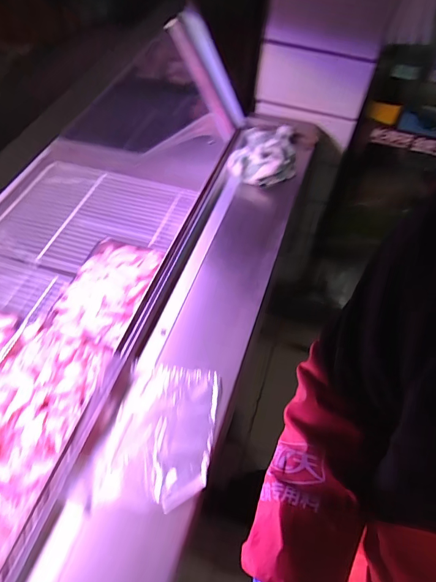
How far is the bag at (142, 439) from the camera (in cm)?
63.1
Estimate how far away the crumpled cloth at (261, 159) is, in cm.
103.1
